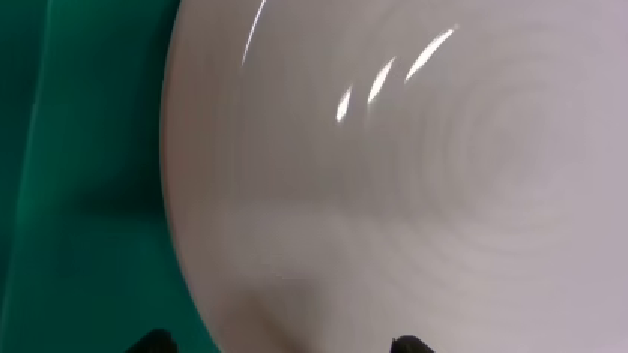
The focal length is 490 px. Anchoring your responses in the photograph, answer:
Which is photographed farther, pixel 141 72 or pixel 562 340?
pixel 562 340

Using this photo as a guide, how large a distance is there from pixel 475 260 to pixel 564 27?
0.213ft

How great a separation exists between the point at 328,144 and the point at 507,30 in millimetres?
54

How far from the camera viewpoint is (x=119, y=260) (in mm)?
126

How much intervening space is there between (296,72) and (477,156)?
0.053 metres

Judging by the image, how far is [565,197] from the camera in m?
0.137

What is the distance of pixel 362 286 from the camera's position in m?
0.133

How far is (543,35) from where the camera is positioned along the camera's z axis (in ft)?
0.422

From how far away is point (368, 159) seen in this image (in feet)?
0.418

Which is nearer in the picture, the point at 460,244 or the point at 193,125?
the point at 193,125

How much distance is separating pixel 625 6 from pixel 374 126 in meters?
0.072

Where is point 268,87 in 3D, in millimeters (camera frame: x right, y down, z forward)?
(-11, -22, 119)

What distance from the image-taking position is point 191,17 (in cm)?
10.6

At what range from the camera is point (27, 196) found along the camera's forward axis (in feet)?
0.394

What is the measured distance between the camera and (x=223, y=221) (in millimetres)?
121

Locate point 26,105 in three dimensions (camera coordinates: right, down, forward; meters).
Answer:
(-0.071, -0.017, 0.116)

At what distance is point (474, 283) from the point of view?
0.452 ft

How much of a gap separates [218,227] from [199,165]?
16mm

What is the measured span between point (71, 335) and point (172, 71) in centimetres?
7.7

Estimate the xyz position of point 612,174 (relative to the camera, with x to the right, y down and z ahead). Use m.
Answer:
(0.082, 0.000, 0.138)
